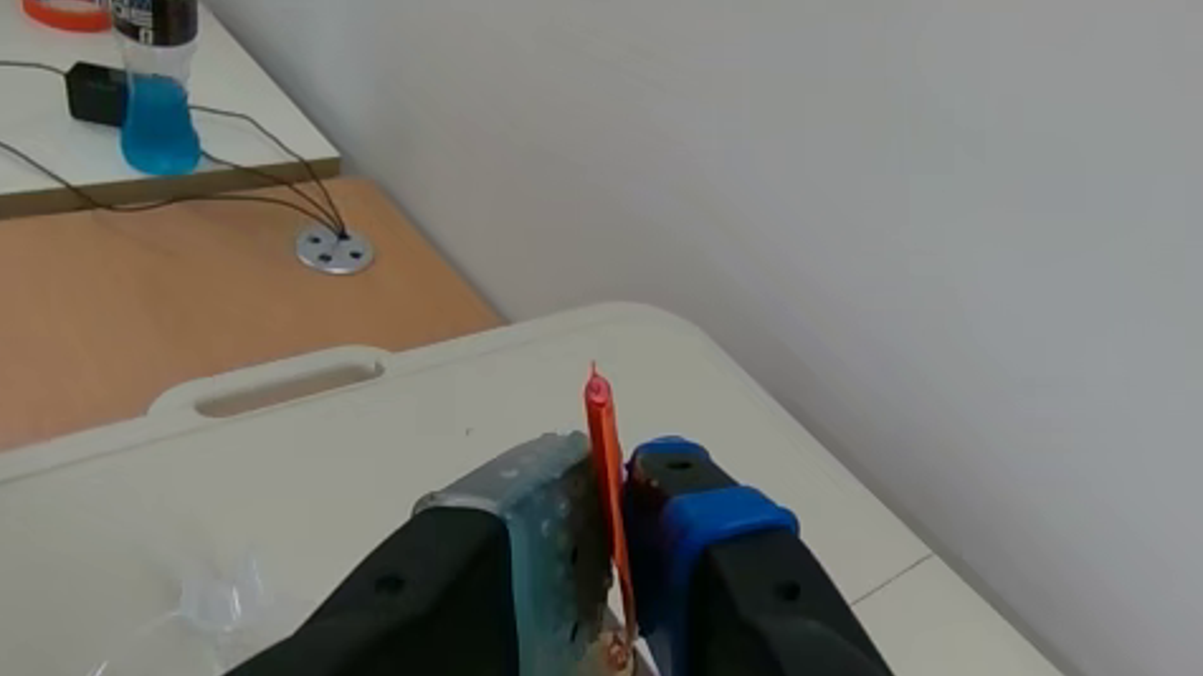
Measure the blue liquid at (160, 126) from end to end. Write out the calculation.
Real size ≈ 9.0 cm
Opposite edges: (160, 77), (160, 173)
Size in pixels = 173 - 77 = 96 px
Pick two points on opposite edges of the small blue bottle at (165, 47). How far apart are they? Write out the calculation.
Real size ≈ 6.2 cm
Opposite edges: (122, 51), (193, 46)
Size in pixels = sqrt((193 - 122)^2 + (51 - 46)^2) = 71 px
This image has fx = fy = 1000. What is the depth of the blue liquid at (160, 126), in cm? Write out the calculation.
Depth = focal length * real size / size in pixels = 1000 * 9.0 / 96 = 93.8 cm
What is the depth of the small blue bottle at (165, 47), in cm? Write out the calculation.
Depth = focal length * real size / size in pixels = 1000 * 6.2 / 71 = 87.3 cm
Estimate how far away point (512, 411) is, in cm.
58.3
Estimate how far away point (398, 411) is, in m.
0.553
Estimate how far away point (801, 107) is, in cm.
66.6
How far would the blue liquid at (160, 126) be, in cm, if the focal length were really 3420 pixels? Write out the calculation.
Depth = focal length * real size / size in pixels = 3420 * 9.0 / 96 = 320.6 cm
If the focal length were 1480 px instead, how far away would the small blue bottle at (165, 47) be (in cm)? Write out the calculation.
Depth = focal length * real size / size in pixels = 1480 * 6.2 / 71 = 129.2 cm
